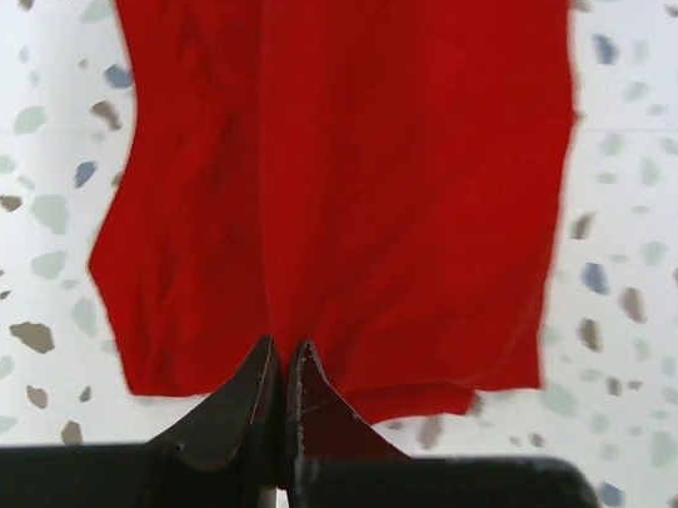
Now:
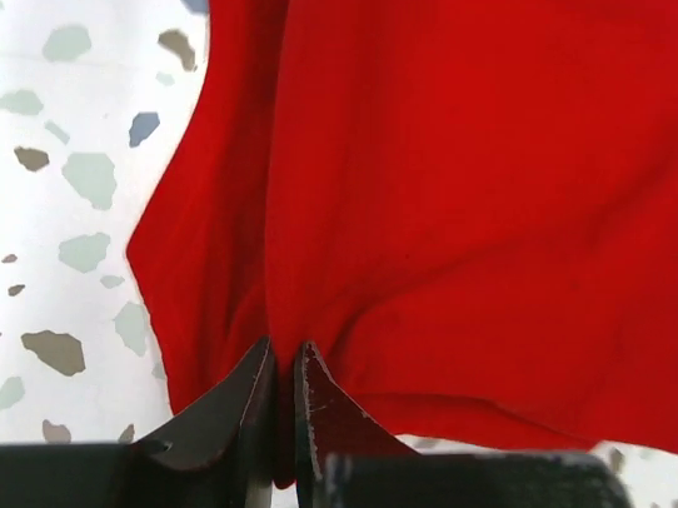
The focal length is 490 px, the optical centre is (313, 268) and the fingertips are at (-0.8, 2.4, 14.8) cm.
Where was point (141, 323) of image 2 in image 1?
[92, 313]
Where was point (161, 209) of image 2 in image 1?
[113, 230]
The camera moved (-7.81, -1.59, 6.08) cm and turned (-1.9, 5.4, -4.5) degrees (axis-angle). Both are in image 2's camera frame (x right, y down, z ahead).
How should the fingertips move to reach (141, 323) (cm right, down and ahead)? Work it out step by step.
In image 1: (92, 313)
Lens distortion: small
Corrected for the turn = (92, 313) rotated by (1.9, -5.4, 4.5) degrees = (32, 278)
Parallax in x = 32 - 141 = -109 px
Pixels from centre = 32 - 313 = -281 px
Depth = (focal length * move right - pixels from centre * move ahead) / parallax = (490 * (-7.81) - (-281) * 6.08) / (-109) = (-3826.9 - (-1708.48)) / (-109) = -2118.42 / (-109) = 19.4 cm
Right of the camera = (x - centre x) * depth / focal length = (141 - 313) * 19.4 / 490 = -6.8 cm
Down from the camera = (y - centre y) * depth / focal length = (323 - 268) * 19.4 / 490 = 2.2 cm
From the fingertips = (right, down, depth) - fingertips = (-6.8, 2.2, 19.4) - (-0.8, 2.4, 14.8) = (-6.0, -0.2, 4.6) cm
Would closing now pinch that exact spot? no
